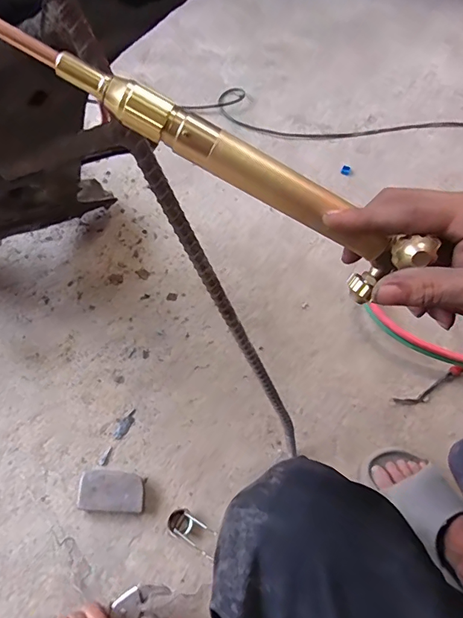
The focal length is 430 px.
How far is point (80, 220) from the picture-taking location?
962mm

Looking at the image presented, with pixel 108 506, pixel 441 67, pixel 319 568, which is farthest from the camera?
pixel 441 67

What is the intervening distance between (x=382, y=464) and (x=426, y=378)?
0.196m

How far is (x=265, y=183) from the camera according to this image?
270 millimetres

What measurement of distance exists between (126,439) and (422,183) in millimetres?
891

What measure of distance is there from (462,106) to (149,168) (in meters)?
1.176

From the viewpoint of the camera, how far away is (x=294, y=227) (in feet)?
3.135

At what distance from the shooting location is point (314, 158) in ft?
3.446

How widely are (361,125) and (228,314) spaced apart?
2.918ft

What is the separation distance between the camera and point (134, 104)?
0.809 feet

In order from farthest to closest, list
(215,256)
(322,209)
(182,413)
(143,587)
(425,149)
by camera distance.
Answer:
(425,149) > (215,256) > (182,413) > (143,587) > (322,209)

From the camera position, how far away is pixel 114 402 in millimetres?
783

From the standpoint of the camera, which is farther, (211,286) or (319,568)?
(211,286)

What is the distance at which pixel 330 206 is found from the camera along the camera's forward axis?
277mm

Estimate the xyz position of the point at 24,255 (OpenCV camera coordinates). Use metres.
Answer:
(-0.440, -0.113, 0.920)

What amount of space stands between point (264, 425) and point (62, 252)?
0.554m

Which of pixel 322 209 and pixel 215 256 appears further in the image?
pixel 215 256

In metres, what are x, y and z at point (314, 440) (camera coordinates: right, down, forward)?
(0.146, 0.229, 0.757)

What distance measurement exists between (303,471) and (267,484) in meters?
0.033

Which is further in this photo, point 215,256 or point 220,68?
point 220,68

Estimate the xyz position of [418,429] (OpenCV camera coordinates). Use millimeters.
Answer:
(331, 213, 768)

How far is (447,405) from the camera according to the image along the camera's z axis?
79.1 cm

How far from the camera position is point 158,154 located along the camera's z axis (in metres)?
1.013
